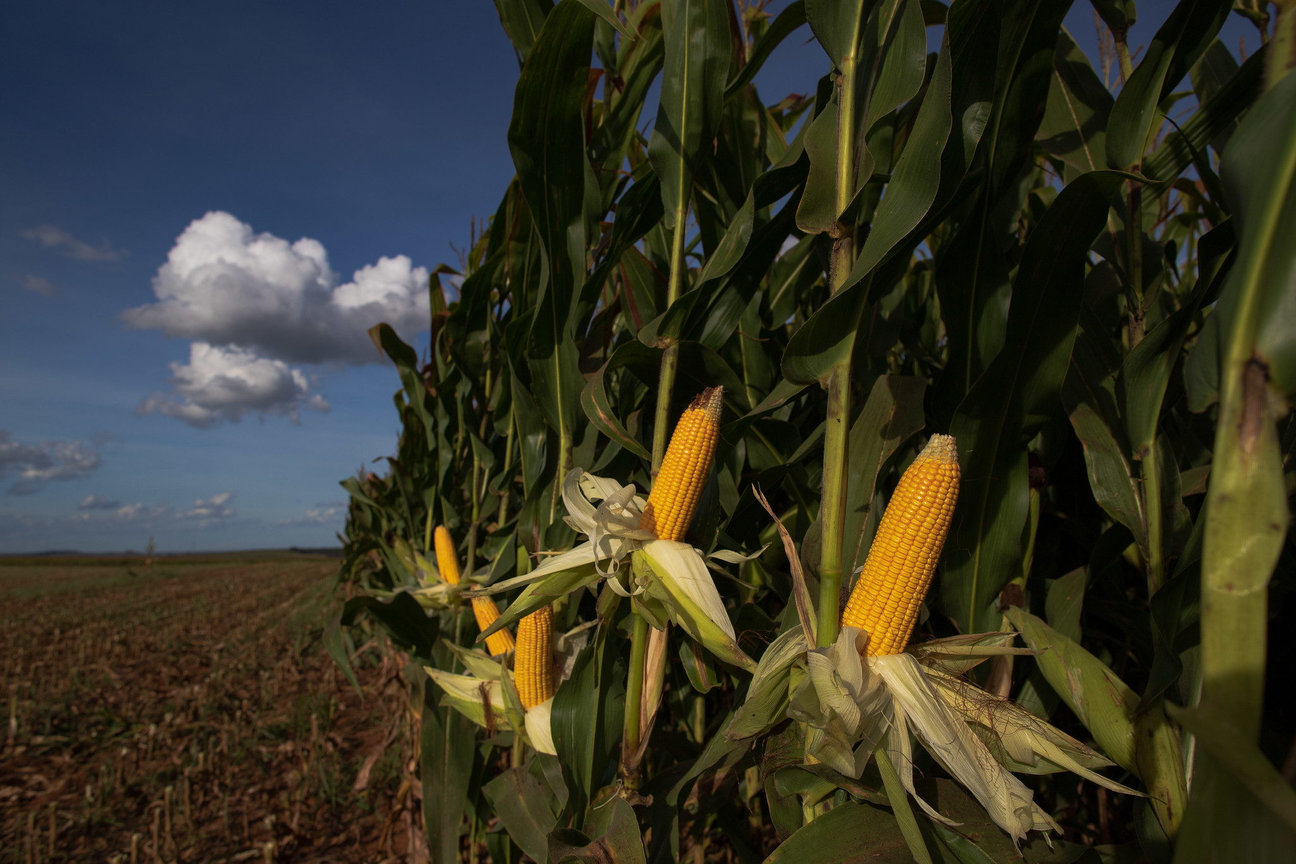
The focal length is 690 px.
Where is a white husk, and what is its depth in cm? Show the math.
Pixel: (1022, 732)
Endpoints: (927, 675), (1142, 794)
Size in the image = √((1142 - 927)² + (794 - 675)²) = 246 px
True size ≈ 18.1 cm
Distance from the camera = focal length × true size / size in the image = 690 × 18.1 / 246 = 50.8 cm
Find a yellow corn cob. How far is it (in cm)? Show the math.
Pixel: (906, 549)
Endpoints: (870, 653), (948, 435)
Size in the image = √((948 - 870)² + (653 - 435)²) = 232 px
True size ≈ 16.8 cm
Distance from the camera = focal length × true size / size in the image = 690 × 16.8 / 232 = 50.0 cm
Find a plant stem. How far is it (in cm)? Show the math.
Pixel: (834, 388)
Endpoints: (829, 643), (850, 52)
Size in the image = √((850 - 829)² + (643 - 52)²) = 591 px
True size ≈ 44.5 cm
Distance from the camera = focal length × true size / size in the image = 690 × 44.5 / 591 = 52.0 cm
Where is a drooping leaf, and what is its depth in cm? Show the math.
Pixel: (1019, 400)
Endpoints: (957, 622), (1085, 175)
Size in the image = √((1085 - 957)² + (622 - 175)²) = 465 px
True size ≈ 41.8 cm
Distance from the camera = focal length × true size / size in the image = 690 × 41.8 / 465 = 62.0 cm
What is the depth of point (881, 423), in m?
0.619
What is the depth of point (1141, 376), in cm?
60.3
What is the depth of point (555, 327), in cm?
82.6
